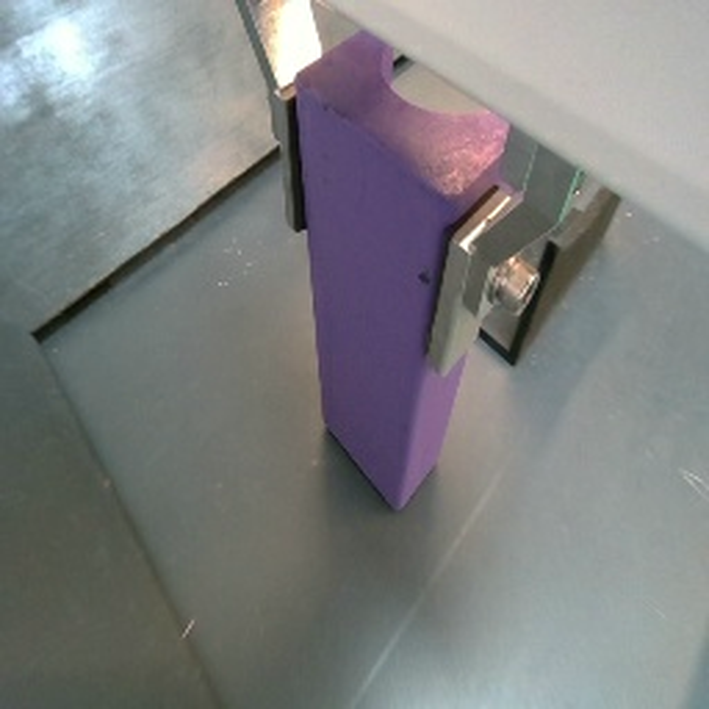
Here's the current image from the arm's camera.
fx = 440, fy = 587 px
<question>What's the depth to the spot at (372, 328) in inches?</question>
<answer>Approximately 6.4 in.</answer>
<question>How far from the camera would you say the spot at (303, 560) is in inches?</question>
<answer>Approximately 8.6 in.</answer>
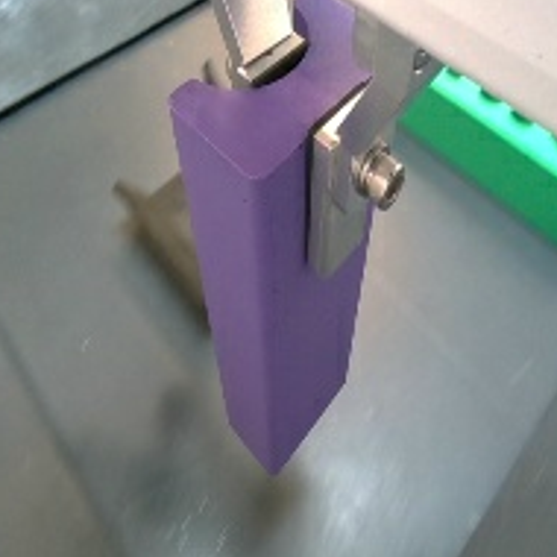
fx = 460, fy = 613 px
<question>What's the depth to the spot at (121, 306) in inches?</question>
<answer>Approximately 14.5 in.</answer>
<question>How far from the camera would you say the spot at (326, 130) is in inches?</question>
<answer>Approximately 5.0 in.</answer>
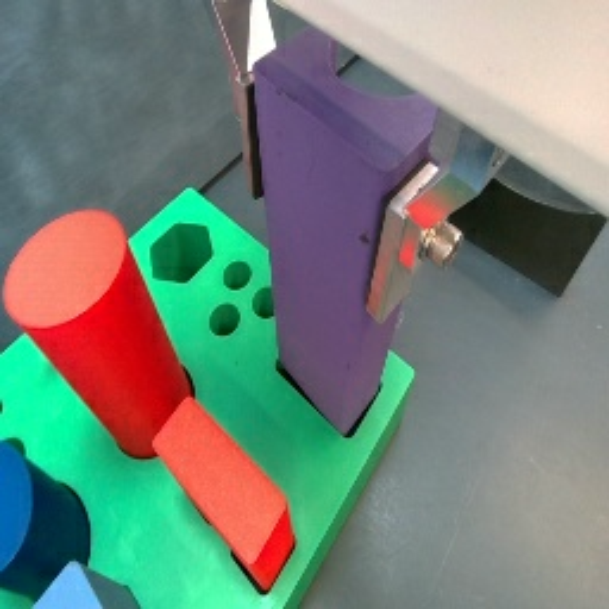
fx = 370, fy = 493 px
<question>What's the depth to the spot at (248, 536) in inches?</question>
<answer>Approximately 6.0 in.</answer>
<question>How far from the camera would you say the spot at (331, 84) is in inches?</question>
<answer>Approximately 4.9 in.</answer>
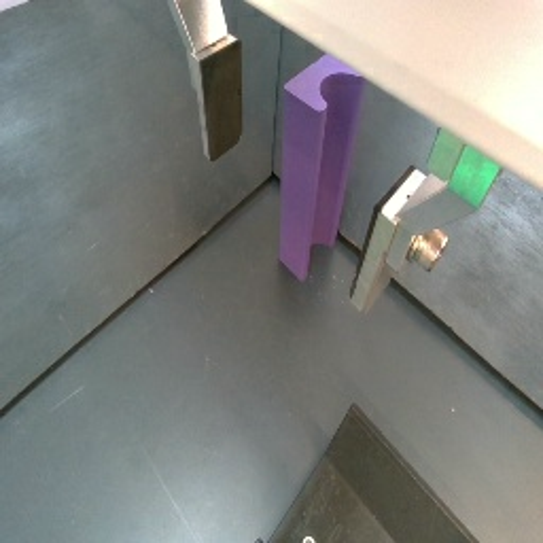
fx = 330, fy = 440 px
<question>What's the depth to the spot at (30, 107) in inches?</question>
<answer>Approximately 11.1 in.</answer>
<question>How far from the camera would you say the spot at (312, 457) is in inches?</question>
<answer>Approximately 10.6 in.</answer>
